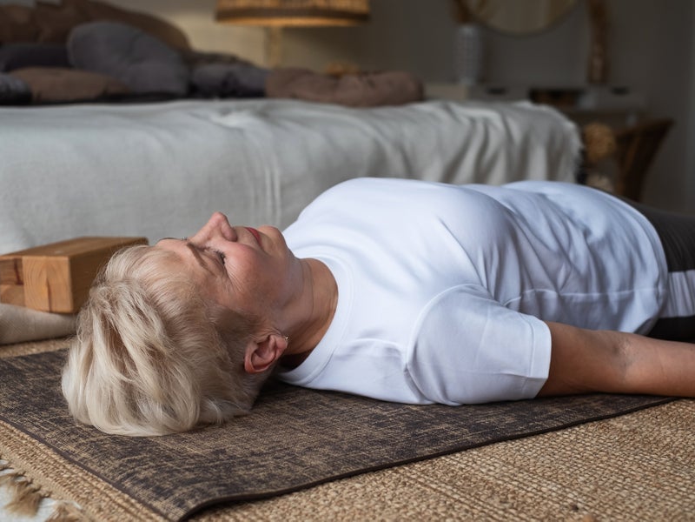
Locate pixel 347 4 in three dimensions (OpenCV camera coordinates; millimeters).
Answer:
(-2, -1243, 4231)

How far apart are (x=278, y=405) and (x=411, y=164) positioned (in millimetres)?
1354

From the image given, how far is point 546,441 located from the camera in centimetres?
121

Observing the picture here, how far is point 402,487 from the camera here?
106 cm

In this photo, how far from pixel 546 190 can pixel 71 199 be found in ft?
3.37

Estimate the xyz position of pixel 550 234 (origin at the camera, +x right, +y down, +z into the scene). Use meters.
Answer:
(0.36, -0.05, 1.54)

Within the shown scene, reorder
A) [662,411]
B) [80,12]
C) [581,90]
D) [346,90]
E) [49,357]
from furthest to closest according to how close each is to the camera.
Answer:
[581,90] → [80,12] → [346,90] → [49,357] → [662,411]

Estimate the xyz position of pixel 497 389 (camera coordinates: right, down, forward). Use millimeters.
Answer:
(223, 190, 1296)

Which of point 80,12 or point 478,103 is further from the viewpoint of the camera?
point 80,12

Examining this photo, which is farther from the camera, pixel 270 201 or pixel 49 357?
pixel 270 201

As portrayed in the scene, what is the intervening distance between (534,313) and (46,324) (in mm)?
991

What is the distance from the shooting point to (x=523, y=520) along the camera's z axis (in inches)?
38.2

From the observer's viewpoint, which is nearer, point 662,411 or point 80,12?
point 662,411

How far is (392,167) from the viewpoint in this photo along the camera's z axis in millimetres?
2524

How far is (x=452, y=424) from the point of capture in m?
1.26

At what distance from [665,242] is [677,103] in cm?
501

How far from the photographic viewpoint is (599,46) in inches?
223

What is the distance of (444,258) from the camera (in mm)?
1365

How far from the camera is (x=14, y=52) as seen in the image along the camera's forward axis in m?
3.07

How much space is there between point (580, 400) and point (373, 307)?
1.21 ft

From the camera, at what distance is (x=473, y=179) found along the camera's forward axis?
272cm

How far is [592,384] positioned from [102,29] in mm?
2548

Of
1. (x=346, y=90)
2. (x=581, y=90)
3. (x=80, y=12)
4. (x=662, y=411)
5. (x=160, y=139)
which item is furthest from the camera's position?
(x=581, y=90)
